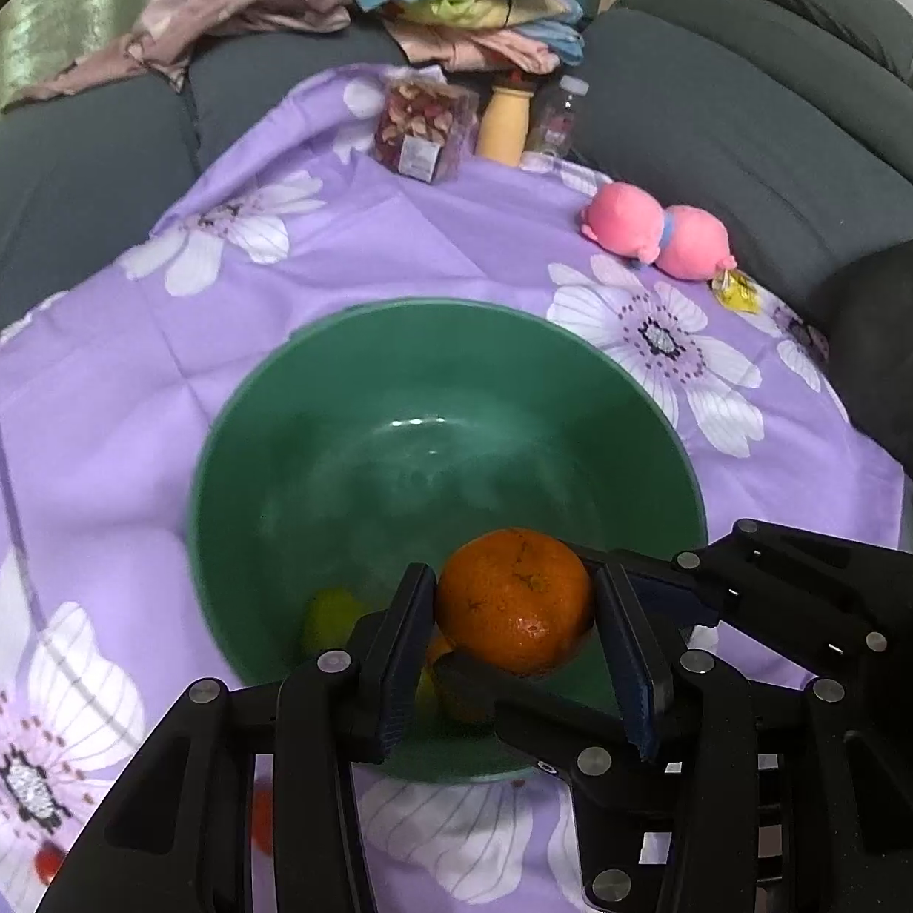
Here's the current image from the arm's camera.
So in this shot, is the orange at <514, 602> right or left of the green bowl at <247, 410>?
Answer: right
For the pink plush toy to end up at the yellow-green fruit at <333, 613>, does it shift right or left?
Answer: left
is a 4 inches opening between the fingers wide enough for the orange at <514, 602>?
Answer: yep
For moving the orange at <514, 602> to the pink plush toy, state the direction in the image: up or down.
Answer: up
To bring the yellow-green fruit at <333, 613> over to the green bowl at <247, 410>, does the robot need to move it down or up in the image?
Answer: up
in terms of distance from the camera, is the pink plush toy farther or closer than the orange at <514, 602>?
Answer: farther
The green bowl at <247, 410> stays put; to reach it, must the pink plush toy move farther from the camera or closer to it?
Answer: closer
